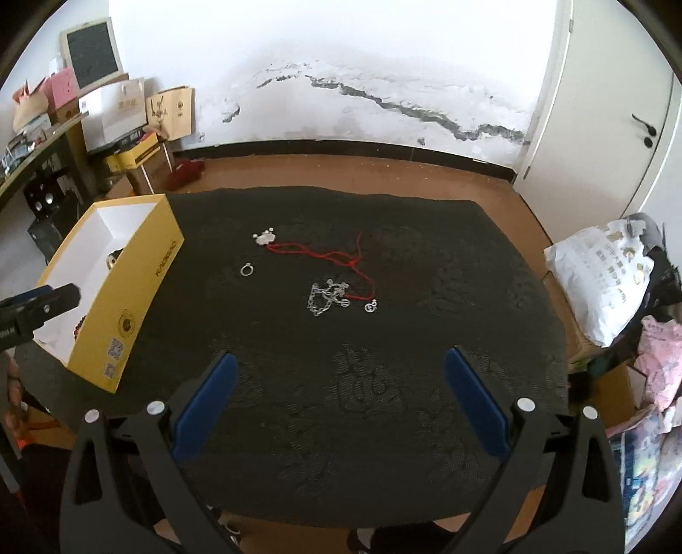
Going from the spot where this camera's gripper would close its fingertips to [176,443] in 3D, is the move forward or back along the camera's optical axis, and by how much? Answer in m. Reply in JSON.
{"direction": "back", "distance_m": 0.075}

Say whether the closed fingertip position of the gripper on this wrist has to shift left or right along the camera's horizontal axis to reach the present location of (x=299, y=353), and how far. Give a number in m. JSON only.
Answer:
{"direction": "left", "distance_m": 0.055}

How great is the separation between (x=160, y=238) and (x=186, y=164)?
4.483ft

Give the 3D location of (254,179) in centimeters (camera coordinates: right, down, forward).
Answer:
(-50.6, -57.4, 136.5)

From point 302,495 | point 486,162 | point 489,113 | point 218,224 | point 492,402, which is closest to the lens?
point 492,402

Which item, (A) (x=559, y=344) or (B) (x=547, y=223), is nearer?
(A) (x=559, y=344)

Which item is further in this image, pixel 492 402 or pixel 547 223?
pixel 547 223

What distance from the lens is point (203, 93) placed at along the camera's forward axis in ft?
3.783

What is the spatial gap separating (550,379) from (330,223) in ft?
1.518

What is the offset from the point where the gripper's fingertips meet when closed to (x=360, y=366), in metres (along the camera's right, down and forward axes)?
(0.020, 0.070, 0.177)

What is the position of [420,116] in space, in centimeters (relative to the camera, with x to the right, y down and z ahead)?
(47.2, -99.9, 132.6)

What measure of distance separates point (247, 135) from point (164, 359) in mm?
1600

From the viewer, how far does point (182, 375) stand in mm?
277

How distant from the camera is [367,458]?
0.780 feet

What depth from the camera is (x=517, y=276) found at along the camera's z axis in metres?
0.411

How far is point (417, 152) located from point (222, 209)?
4.722 feet

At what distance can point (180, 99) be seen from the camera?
3.505 ft

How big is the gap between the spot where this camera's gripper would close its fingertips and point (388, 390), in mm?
194

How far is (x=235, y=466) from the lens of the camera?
8.62 inches

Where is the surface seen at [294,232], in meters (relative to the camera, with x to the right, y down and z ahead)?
(-0.083, -0.080, 0.443)

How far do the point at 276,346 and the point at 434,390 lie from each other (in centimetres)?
20.5

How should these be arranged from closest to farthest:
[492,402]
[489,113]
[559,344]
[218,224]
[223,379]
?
[492,402], [223,379], [559,344], [218,224], [489,113]

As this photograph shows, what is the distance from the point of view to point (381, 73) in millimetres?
1130

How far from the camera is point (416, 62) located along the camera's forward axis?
1058 mm

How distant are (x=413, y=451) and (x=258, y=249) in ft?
1.225

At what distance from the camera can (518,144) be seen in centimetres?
134.7

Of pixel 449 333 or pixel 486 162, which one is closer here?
pixel 449 333
